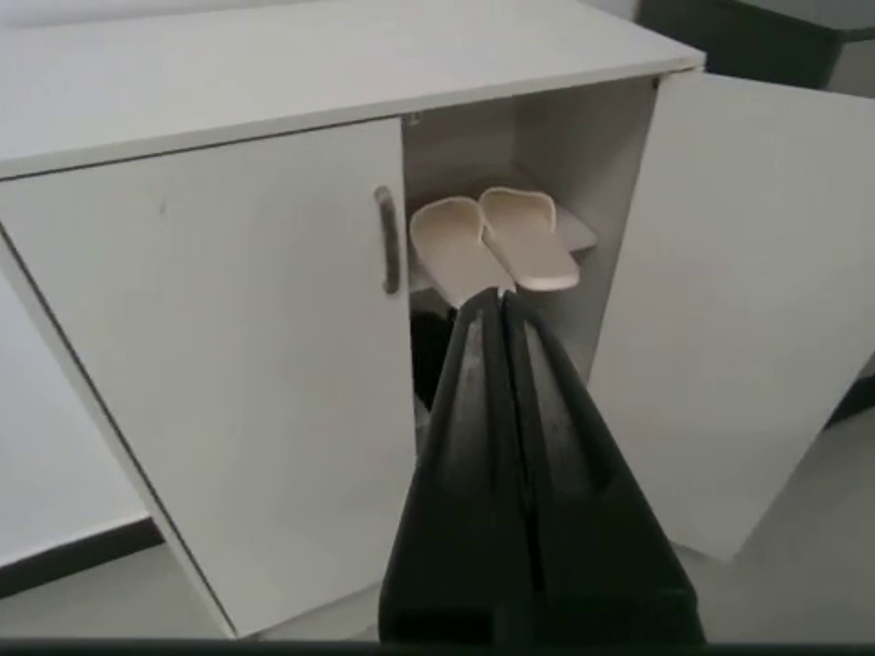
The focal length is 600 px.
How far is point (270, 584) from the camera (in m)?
0.752
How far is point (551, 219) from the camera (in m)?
0.696
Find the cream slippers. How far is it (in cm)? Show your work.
Location: (505, 241)
Edge pixels: (417, 257), (556, 234)
Span in pixels = √((556 - 417)² + (257 - 234)²) = 141 px
Actual span ≈ 16.3 cm
Depth = focal length × actual span / span in pixels = 600 × 16.3 / 141 = 69.4 cm
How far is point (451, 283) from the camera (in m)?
0.613
